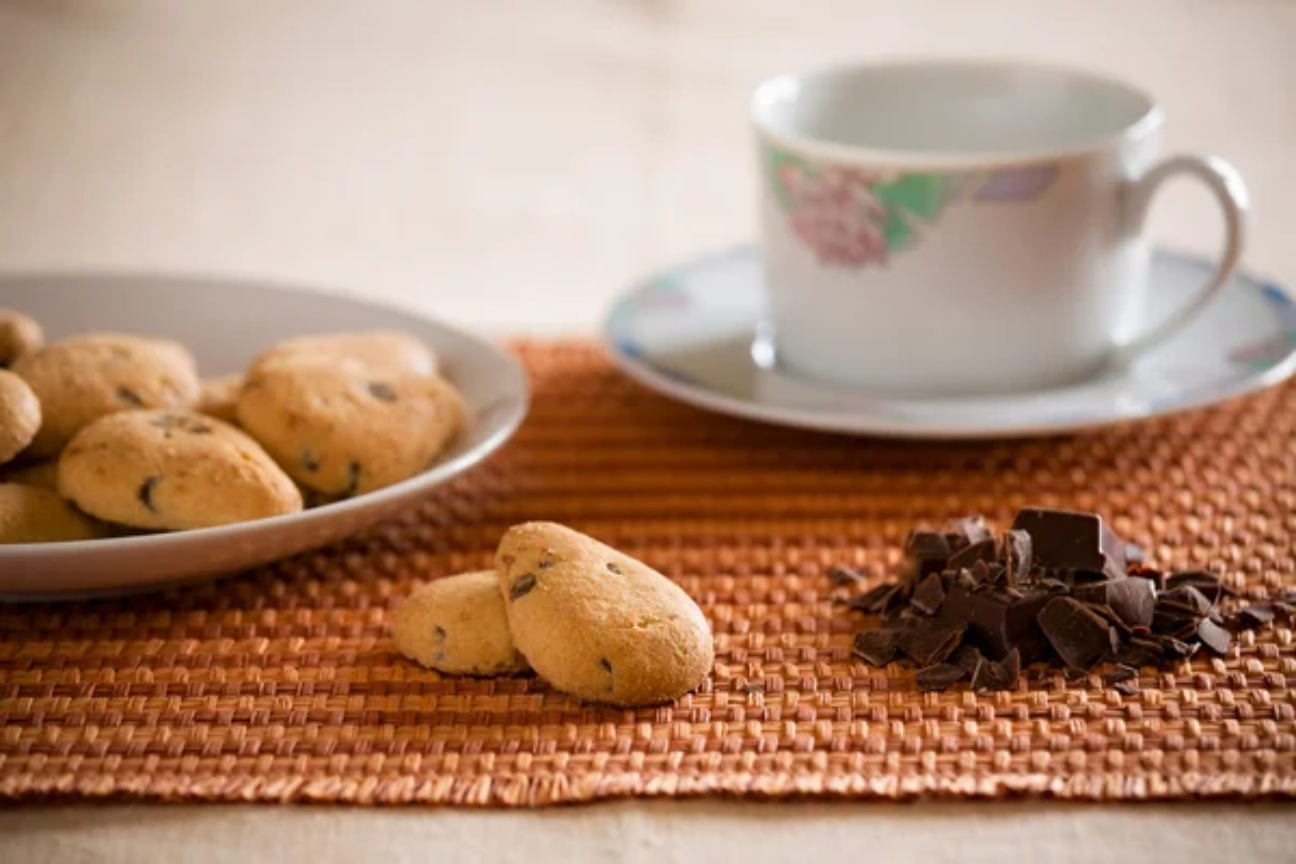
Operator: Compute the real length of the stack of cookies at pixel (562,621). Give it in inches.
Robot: 2.2 inches.
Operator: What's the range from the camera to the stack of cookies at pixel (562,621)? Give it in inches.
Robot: 17.5 inches.
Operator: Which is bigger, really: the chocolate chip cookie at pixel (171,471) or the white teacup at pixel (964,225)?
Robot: The white teacup.
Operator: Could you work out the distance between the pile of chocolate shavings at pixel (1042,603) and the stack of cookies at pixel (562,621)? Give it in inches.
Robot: 3.5 inches.
